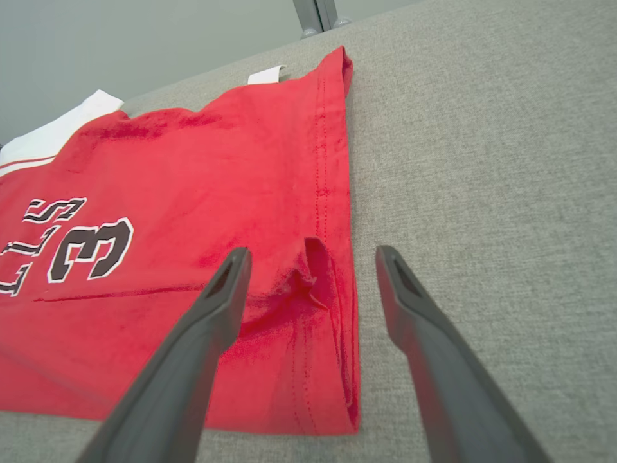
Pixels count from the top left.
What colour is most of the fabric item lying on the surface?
Red

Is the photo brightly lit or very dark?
Brightly lit

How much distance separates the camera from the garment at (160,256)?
19 cm

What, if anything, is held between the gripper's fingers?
Nothing appears to be held

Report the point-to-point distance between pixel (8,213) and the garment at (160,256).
22 cm

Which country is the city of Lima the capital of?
Peru

